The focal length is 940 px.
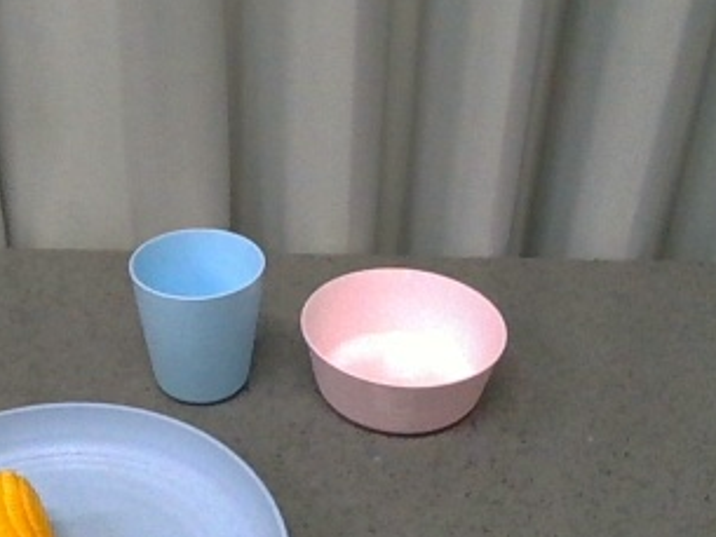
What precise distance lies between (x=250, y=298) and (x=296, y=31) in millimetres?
216

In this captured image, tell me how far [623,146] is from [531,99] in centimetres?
7.6

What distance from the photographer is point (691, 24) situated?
654mm

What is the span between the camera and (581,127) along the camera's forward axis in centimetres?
71.0

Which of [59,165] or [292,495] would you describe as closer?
[292,495]

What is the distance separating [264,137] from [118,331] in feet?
0.601

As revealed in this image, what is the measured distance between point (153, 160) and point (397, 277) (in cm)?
19.6

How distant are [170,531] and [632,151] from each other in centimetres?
43.5

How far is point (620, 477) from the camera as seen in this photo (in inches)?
20.45

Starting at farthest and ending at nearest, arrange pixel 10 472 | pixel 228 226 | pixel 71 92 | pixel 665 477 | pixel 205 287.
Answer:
pixel 228 226, pixel 71 92, pixel 205 287, pixel 665 477, pixel 10 472

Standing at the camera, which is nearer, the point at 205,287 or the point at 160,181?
the point at 205,287

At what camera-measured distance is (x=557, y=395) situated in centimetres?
57.8

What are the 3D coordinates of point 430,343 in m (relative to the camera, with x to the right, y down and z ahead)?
(0.045, 0.048, 0.604)

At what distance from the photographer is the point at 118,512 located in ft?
1.514

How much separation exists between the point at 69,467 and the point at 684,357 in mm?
391

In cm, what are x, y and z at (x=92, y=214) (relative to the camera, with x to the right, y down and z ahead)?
(-20.1, -4.1, 69.1)

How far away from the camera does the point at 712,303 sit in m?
0.687

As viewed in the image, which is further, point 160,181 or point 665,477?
point 160,181

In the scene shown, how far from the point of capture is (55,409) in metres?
0.493

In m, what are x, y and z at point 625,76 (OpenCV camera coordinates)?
(0.184, -0.134, 0.673)

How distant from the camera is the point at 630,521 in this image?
19.31 inches

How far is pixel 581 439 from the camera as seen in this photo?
54.4 cm

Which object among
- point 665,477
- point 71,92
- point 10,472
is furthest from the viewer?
point 71,92
